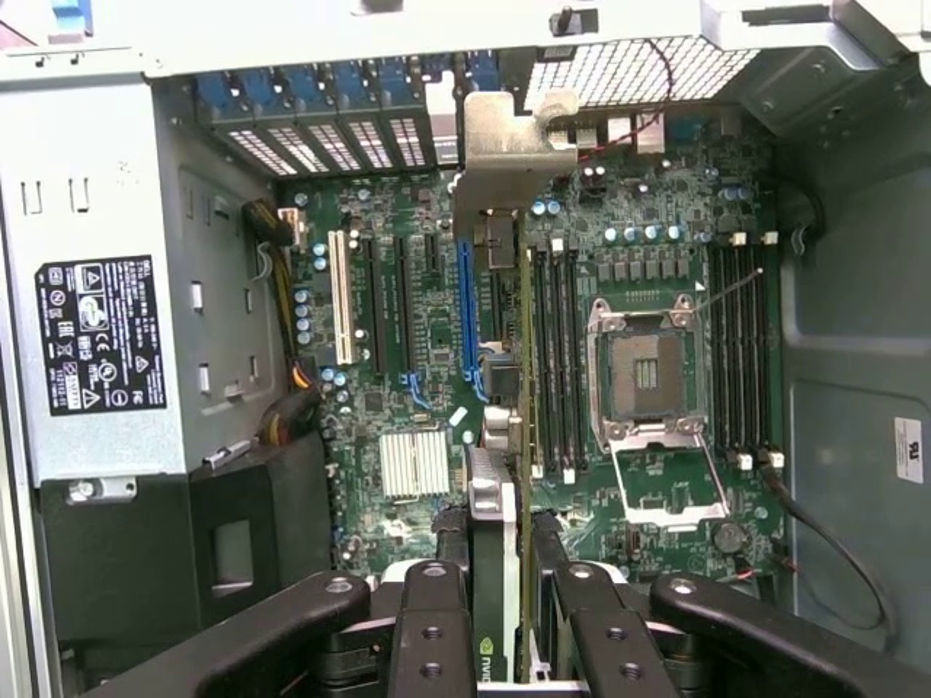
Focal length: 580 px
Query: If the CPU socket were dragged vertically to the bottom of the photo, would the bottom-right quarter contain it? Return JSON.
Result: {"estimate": "yes"}
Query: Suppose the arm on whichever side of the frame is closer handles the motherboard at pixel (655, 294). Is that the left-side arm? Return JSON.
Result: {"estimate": "no"}
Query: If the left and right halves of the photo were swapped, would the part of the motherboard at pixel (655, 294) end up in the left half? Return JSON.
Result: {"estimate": "yes"}
